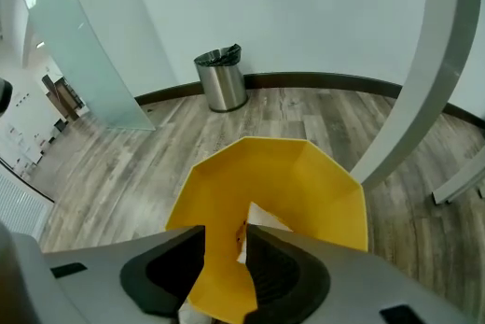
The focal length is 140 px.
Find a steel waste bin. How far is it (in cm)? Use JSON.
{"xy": [221, 77], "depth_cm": 62.5}
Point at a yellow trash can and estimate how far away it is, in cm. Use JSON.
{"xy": [303, 171], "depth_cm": 21.2}
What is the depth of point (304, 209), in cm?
24.2
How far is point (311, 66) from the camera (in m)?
0.66
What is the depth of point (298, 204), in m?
0.25
